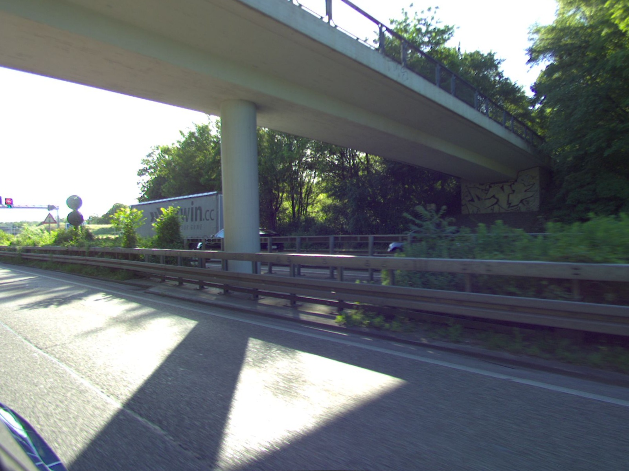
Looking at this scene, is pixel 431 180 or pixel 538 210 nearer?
pixel 538 210

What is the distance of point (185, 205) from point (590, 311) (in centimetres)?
2635

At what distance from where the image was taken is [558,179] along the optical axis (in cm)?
2651

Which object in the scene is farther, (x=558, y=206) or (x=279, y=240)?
(x=558, y=206)

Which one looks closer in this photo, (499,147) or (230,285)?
(230,285)

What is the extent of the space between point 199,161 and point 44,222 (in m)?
19.1

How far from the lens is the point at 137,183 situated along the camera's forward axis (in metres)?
67.8

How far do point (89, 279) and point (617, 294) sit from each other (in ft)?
56.2

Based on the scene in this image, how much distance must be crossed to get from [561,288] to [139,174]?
68269 mm

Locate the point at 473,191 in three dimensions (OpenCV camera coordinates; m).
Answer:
(11.62, -3.09, 27.97)

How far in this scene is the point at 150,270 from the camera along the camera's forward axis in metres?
12.6

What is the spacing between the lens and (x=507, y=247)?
670cm

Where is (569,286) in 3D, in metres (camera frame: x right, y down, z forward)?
(3.04, 0.59, 4.53)

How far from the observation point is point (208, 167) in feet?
133

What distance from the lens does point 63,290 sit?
12620 millimetres

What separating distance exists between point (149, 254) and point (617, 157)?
24587 millimetres

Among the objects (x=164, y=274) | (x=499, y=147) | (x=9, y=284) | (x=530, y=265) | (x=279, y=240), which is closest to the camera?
(x=530, y=265)

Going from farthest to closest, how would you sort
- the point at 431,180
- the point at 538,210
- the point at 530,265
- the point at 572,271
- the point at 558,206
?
1. the point at 431,180
2. the point at 538,210
3. the point at 558,206
4. the point at 530,265
5. the point at 572,271

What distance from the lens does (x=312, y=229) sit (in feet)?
103

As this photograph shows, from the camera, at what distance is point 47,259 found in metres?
21.9

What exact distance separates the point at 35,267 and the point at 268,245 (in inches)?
684

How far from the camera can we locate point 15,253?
29131mm

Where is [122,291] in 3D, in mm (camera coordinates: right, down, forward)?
(-5634, 1613, 11869)
